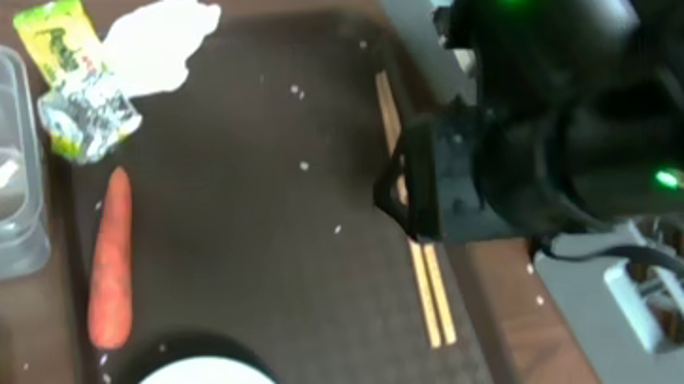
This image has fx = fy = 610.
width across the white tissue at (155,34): 9.4 cm
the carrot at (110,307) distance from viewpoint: 40.5 cm
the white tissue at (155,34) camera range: 49.8 cm
